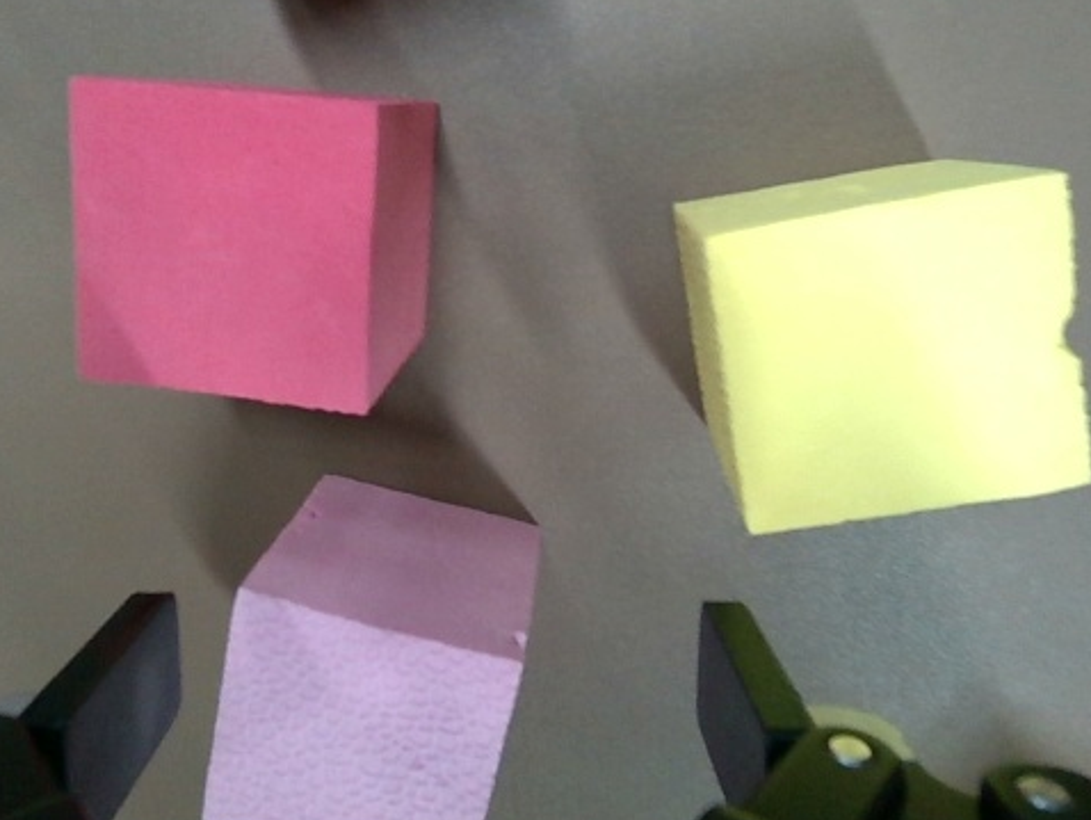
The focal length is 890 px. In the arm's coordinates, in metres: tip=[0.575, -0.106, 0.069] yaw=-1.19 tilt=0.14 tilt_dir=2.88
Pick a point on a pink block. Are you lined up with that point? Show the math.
Pink block: pixel (370, 693)
Spot straight below the gripper: (480, 488)
Offset right in the image ≈ -0.017 m
Offset up in the image ≈ -0.017 m
Image right, in the arm's axes = (cos(yaw), sin(yaw)) = (cos(-1.19), sin(-1.19)) = (0.372, -0.928)
Image up, in the arm's axes = (-sin(yaw), cos(yaw)) = (0.928, 0.372)
Move = offset right × image right + offset up × image up = -0.017 × (0.372, -0.928) + (-0.017) × (0.928, 0.372) = (-0.022, 0.009) m
Target = tip + move = (0.575, -0.106) + (-0.022, 0.009) = (0.553, -0.097) m
Distance to move = √((-0.022)² + 0.009²) = 0.024 m
Lined up (within 0.02 m)? 0.024 ≥ 0.02, so no
